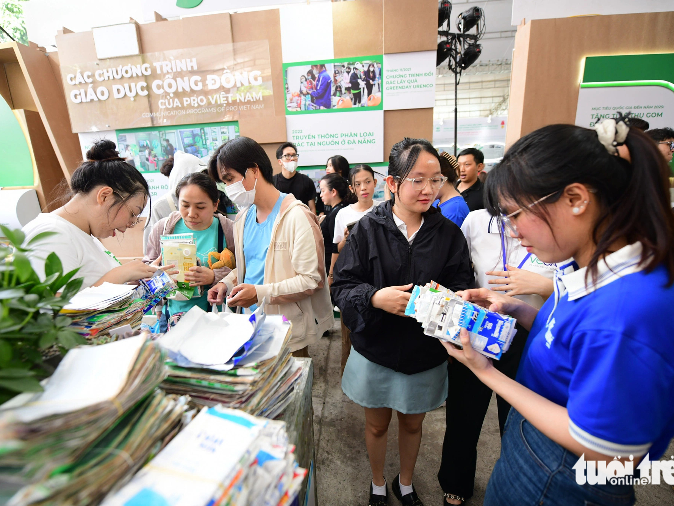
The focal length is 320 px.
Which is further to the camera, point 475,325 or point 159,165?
point 159,165

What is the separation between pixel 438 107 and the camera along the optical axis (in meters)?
13.9

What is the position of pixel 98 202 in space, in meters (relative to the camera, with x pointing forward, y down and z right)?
(1.39, -0.23, -1.07)

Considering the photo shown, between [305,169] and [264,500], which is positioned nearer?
[264,500]

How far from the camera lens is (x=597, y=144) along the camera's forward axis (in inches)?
32.9

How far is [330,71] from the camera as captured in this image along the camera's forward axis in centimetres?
361

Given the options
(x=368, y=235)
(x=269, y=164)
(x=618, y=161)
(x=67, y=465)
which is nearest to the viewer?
(x=67, y=465)

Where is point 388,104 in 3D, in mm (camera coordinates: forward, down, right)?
(3631, -1660, 566)

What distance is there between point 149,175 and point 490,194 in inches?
169

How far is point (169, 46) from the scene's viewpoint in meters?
3.64

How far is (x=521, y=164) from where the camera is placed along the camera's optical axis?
904mm

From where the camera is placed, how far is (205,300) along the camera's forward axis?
200 cm

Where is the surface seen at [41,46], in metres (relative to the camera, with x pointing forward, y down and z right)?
(3.86, -2.58, -3.71)

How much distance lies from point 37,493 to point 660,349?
3.52 ft

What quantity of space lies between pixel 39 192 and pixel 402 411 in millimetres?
4948

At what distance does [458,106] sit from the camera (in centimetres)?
1562

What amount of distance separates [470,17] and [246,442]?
6.23 meters

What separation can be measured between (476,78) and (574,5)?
865 cm

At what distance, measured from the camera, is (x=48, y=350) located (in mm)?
650

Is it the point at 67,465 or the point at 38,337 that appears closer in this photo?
the point at 67,465

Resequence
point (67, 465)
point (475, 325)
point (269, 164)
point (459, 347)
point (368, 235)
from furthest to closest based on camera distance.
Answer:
point (269, 164) > point (368, 235) > point (459, 347) > point (475, 325) > point (67, 465)

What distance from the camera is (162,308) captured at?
6.63ft

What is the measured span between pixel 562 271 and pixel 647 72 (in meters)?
4.22
